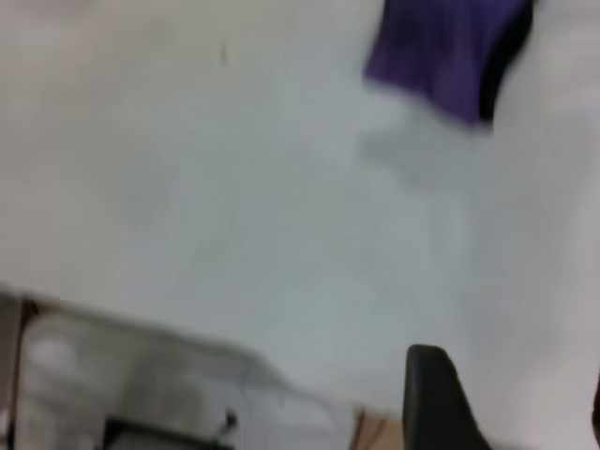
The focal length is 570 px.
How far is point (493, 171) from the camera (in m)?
0.41
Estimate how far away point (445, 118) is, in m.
0.41
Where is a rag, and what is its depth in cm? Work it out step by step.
Position in the image: (445, 52)
Opposite edges: (380, 26), (509, 64)
Size in pixels = √((509 − 380)² + (64 − 26)²) = 134 px
Actual size ≈ 9.0 cm
Distance from the camera = focal length × actual size ÷ size in pixels = 570 × 9.0 ÷ 134 = 38.3 cm
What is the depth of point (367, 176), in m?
0.43
